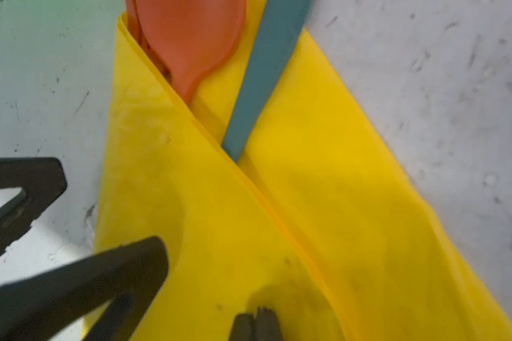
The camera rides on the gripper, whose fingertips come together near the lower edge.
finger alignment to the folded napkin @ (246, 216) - left 0.0 inches and up 1.1 inches
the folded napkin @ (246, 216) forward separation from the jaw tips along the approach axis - 0.6 inches
